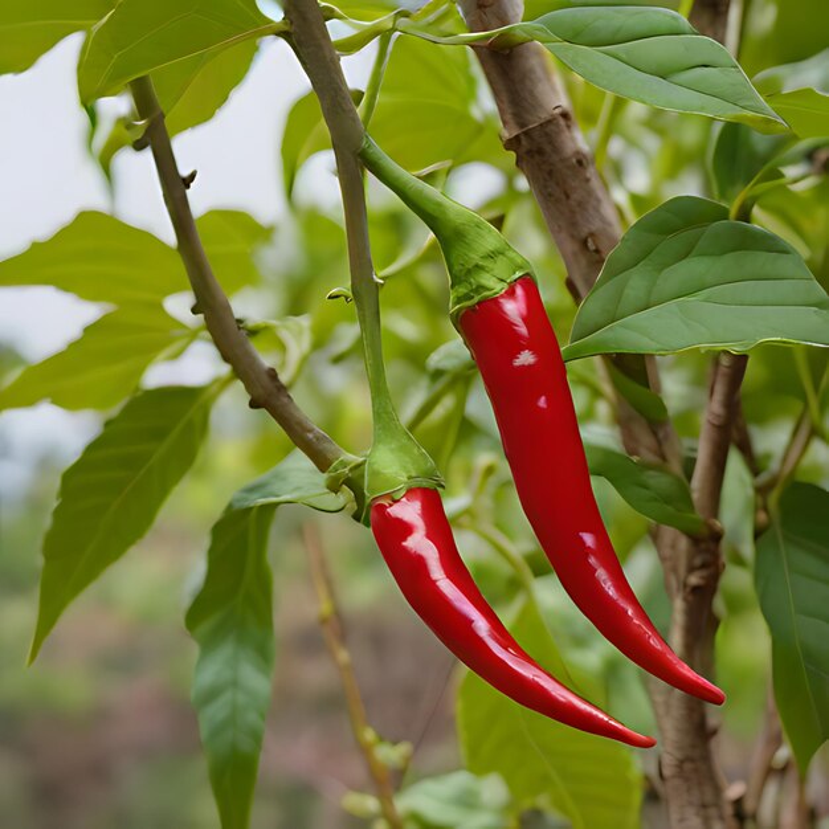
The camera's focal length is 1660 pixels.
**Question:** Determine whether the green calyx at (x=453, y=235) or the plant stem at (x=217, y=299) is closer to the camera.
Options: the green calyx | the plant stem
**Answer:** the green calyx

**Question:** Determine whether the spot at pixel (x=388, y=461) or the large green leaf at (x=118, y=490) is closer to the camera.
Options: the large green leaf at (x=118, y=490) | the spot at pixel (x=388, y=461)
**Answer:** the spot at pixel (x=388, y=461)

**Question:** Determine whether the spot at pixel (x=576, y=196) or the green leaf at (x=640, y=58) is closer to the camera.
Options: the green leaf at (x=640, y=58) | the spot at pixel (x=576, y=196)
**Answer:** the green leaf at (x=640, y=58)

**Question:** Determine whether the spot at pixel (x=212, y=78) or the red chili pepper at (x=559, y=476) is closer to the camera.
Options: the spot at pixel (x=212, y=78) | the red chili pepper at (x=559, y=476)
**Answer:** the red chili pepper at (x=559, y=476)

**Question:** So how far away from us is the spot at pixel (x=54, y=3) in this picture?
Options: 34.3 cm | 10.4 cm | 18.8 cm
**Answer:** 34.3 cm

